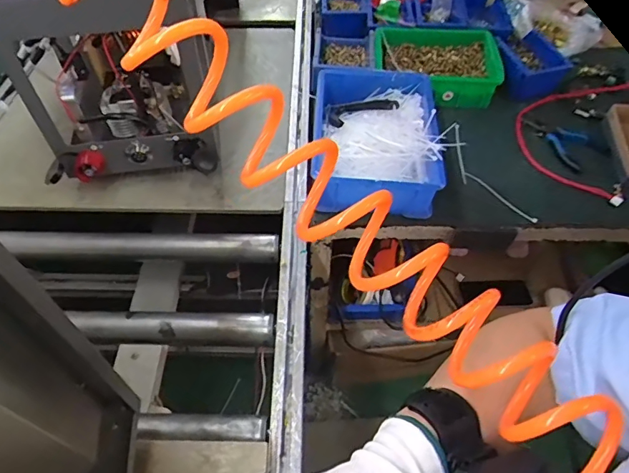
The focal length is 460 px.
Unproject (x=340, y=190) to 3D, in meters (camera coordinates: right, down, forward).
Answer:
(0.041, -0.072, 0.722)

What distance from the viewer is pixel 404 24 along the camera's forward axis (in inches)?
37.49

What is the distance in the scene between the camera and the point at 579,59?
0.929 m

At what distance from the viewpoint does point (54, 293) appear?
3.353ft

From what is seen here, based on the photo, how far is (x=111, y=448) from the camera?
517mm

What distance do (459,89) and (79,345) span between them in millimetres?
760

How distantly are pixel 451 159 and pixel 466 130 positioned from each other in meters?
0.082

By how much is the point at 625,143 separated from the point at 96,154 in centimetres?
91.1

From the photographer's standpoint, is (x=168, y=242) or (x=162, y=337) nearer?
(x=162, y=337)

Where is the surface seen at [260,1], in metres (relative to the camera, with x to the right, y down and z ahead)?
(-0.142, -0.621, 1.203)

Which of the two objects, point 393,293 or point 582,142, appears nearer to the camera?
point 582,142

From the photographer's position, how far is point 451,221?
729mm

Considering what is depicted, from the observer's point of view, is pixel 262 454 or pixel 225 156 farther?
pixel 225 156

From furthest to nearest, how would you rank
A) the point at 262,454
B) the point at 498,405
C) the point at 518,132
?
the point at 518,132 > the point at 262,454 > the point at 498,405

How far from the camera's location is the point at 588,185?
0.792 meters

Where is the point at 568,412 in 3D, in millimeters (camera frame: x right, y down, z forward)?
(136, 94, 251)

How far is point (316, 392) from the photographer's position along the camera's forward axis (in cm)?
136.2

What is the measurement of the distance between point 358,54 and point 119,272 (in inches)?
27.95

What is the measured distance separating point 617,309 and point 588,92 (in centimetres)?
72.9

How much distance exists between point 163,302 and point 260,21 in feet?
2.372

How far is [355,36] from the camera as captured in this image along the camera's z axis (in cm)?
98.1

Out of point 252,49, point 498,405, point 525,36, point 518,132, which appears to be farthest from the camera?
point 252,49

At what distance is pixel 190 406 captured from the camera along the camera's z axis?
1037 millimetres
